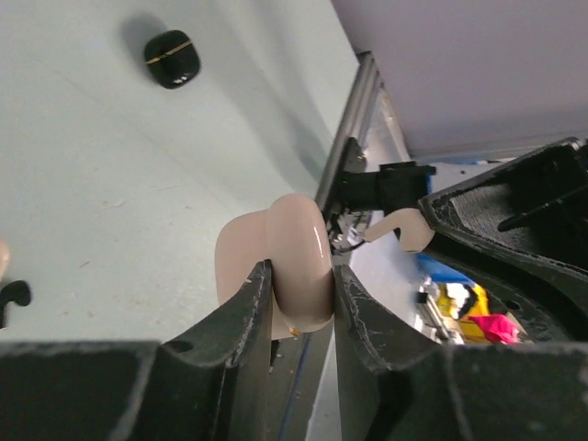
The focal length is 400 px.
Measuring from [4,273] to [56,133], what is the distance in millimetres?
101

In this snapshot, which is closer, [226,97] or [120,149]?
[120,149]

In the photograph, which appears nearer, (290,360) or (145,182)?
(145,182)

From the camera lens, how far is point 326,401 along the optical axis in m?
0.58

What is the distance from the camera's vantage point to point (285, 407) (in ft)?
1.63

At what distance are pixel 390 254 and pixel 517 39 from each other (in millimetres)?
458

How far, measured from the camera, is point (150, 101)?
352 millimetres

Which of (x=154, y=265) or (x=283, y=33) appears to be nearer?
(x=154, y=265)

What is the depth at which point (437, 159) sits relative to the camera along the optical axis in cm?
93.0

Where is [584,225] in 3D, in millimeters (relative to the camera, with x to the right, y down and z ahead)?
(129, 2, 168)

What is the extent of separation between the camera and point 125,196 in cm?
33.0

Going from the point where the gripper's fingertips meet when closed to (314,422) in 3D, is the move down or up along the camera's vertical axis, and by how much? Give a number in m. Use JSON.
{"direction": "down", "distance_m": 0.264}

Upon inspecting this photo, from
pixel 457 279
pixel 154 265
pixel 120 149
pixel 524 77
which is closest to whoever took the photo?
pixel 120 149

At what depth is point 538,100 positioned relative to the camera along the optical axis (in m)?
0.74

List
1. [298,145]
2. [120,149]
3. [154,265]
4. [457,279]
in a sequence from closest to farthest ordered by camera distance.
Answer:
1. [120,149]
2. [154,265]
3. [298,145]
4. [457,279]

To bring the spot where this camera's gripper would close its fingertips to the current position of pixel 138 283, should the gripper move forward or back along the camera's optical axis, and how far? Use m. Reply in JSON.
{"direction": "forward", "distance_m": 0.187}

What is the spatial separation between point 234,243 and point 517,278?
13.0 cm

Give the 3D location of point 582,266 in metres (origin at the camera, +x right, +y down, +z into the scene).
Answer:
(0.126, 0.020, 0.167)

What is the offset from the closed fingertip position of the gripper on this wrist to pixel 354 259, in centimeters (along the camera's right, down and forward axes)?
(9.9, 4.8, 53.3)

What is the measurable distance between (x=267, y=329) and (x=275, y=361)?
402mm

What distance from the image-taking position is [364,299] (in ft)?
0.34

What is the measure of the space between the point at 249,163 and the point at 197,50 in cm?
12.8

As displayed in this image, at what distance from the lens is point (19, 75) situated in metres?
0.27

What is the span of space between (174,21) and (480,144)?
2.410 feet

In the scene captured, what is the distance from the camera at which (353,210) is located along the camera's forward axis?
24.53 inches

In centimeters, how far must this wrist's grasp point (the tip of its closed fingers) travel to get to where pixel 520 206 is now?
9.9

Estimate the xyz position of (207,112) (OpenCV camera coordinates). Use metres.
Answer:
(-0.088, -0.110, 0.408)
